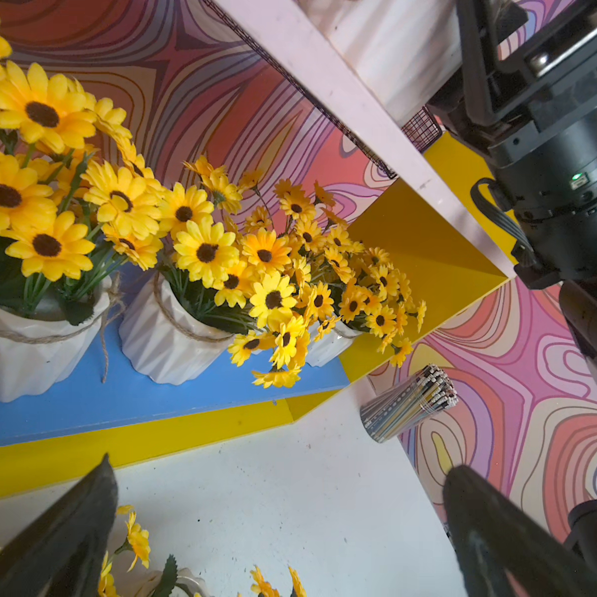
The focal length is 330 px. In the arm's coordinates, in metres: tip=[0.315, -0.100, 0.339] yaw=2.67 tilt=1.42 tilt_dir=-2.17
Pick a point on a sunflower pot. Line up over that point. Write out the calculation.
Sunflower pot: at (171, 347)
Going straight down, the gripper lands: below the image
Gap right in the image: about -0.002 m
Gap up in the image: about 0.143 m
Image right, in the arm's axes = (cos(yaw), sin(yaw)) = (cos(2.67), sin(2.67)) = (-0.891, 0.454)
Image up, in the arm's axes = (-sin(yaw), cos(yaw)) = (-0.454, -0.891)
Move = gap right * image right + gap up * image up = -0.002 * (-0.891, 0.454) + 0.143 * (-0.454, -0.891) = (-0.063, -0.128) m
Target = tip + move = (0.315, -0.100) + (-0.063, -0.128) = (0.252, -0.228) m
Length of the move = sqrt((-0.063)^2 + (-0.128)^2) = 0.143 m
Lined up before moving (within 0.02 m)? 0.143 >= 0.02, so no
